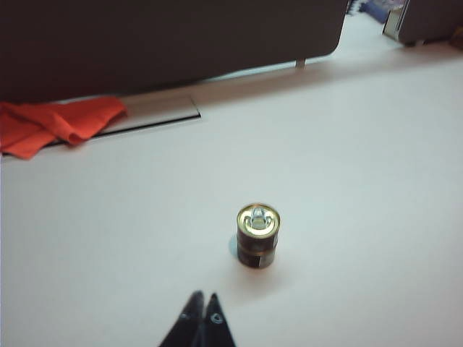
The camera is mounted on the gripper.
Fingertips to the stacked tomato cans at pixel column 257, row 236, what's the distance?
299 millimetres
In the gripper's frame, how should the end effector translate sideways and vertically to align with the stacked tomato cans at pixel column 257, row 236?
right by 30 millimetres; down by 174 millimetres
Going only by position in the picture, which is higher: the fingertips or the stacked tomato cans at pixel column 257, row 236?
the stacked tomato cans at pixel column 257, row 236
